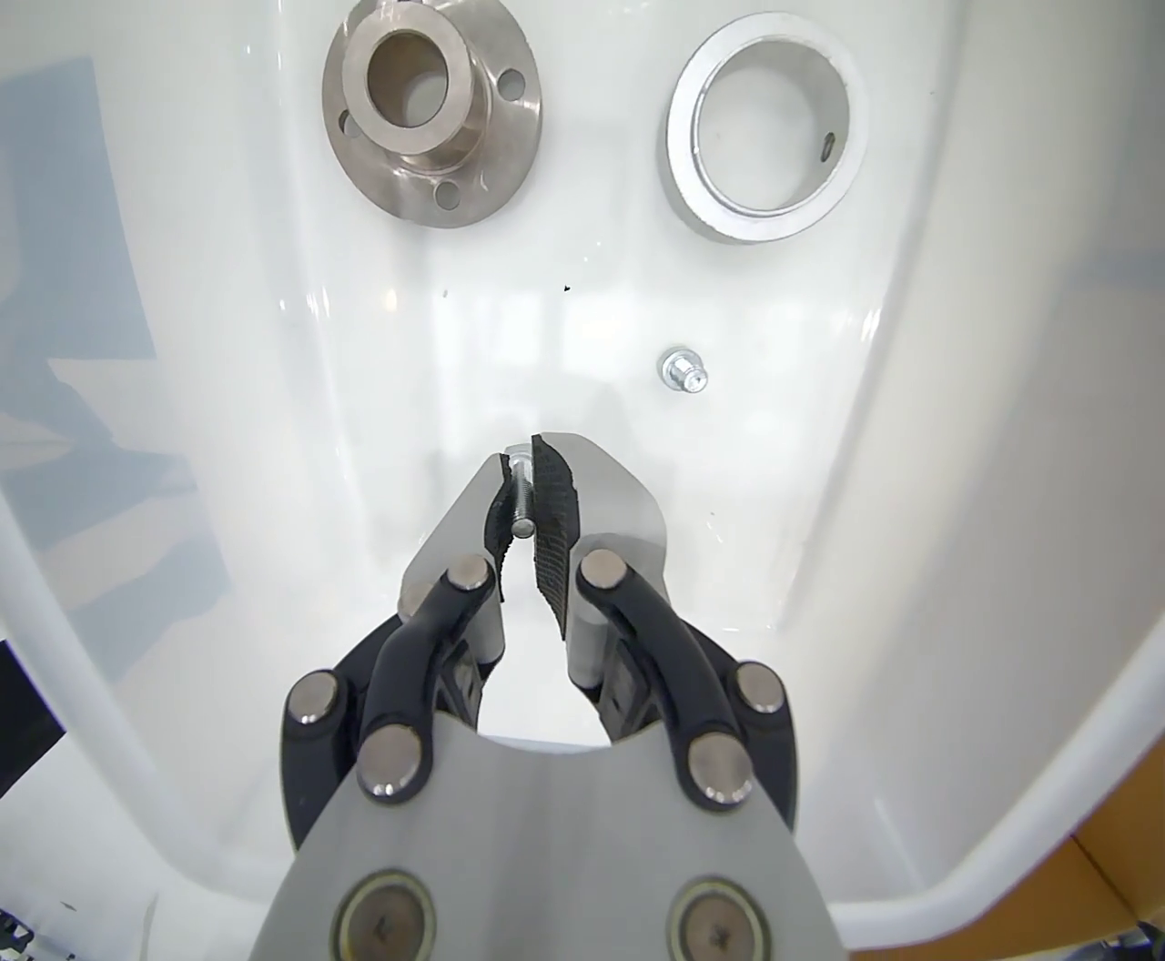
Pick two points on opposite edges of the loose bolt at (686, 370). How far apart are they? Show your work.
Physical span ≈ 1.5 cm
Edges: (660, 365), (707, 374)
Apparent span = √((707 − 660)² + (374 − 365)²) = 48 px
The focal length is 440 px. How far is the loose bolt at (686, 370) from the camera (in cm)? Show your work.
Depth = focal length × physical span / apparent span = 440 × 1.5 / 48 = 13.8 cm
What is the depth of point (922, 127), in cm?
10.7
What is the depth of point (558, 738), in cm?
22.3
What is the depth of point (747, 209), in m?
0.108
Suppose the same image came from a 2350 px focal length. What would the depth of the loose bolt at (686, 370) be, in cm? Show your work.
Depth = focal length × physical span / apparent span = 2350 × 1.5 / 48 = 73.4 cm
